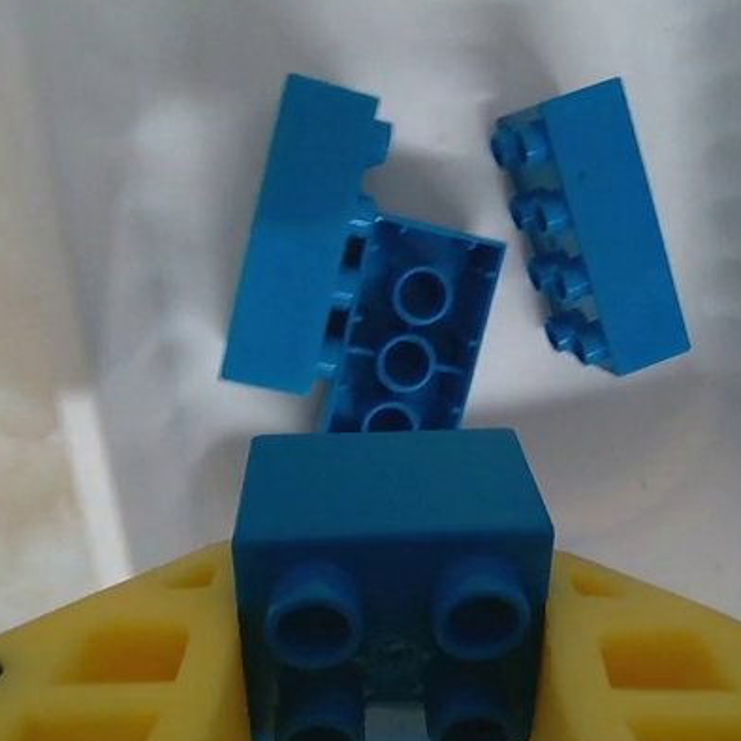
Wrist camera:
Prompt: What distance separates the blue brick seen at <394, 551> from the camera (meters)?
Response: 0.073 m.

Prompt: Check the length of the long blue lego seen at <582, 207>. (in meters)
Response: 0.063 m.

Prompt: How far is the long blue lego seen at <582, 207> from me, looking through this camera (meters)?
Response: 0.159 m.

